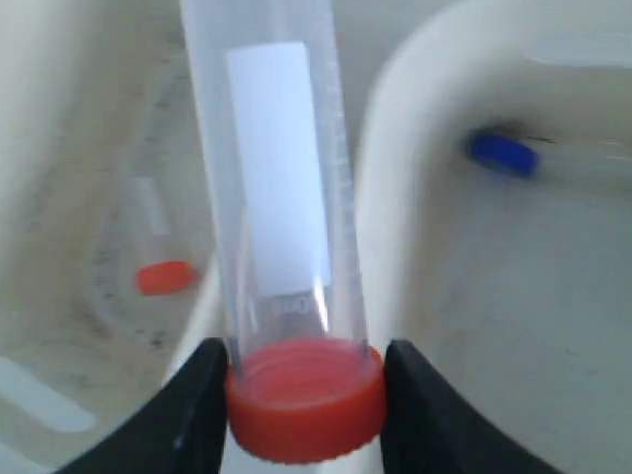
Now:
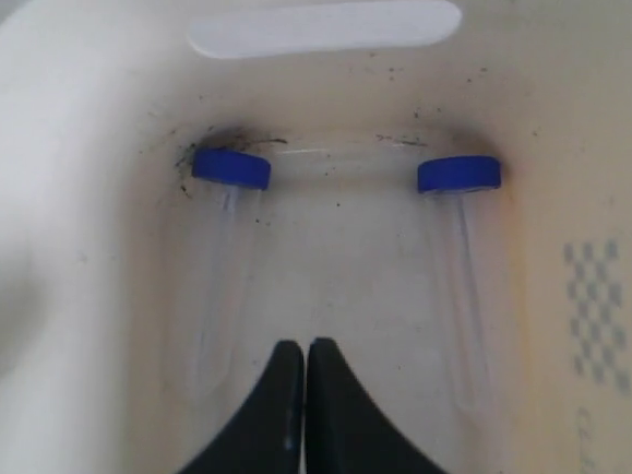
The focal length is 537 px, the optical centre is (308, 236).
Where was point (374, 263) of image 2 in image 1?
[612, 260]
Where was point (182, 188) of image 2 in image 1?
[454, 165]
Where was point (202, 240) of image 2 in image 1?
[460, 209]
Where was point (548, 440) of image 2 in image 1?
out of view
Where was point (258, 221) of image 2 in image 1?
[511, 203]
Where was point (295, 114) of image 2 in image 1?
[574, 119]
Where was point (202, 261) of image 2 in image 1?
[456, 226]
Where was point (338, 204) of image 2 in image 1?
[589, 203]
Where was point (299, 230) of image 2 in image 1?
[547, 218]
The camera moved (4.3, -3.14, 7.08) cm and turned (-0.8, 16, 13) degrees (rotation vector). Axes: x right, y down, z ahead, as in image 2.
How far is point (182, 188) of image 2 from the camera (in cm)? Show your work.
Same point in image 1: (454, 165)
Lens distortion: small
Without the rotation = (454, 165) rotated by (0.8, -16, -13) degrees = (282, 146)
Parallax in x = 282 - 182 = 100 px
Pixels from centre = 282 - 308 = -26 px
Depth = (focal length · move right - pixels from centre · move ahead) / parallax = (537 · 4.3 - (-26) · 7.08) / 100 = (2309.1 - (-184.08)) / 100 = 2493.18 / 100 = 24.9 cm
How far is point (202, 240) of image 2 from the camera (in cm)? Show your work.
Same point in image 1: (460, 209)
Lens distortion: small
Without the rotation = (460, 209) rotated by (0.8, -16, -13) degrees = (297, 187)
Parallax in x = 297 - 202 = 95 px
Pixels from centre = 297 - 308 = -11 px
Depth = (focal length · move right - pixels from centre · move ahead) / parallax = (537 · 4.3 - (-11) · 7.08) / 95 = (2309.1 - (-77.88)) / 95 = 2386.98 / 95 = 25.1 cm
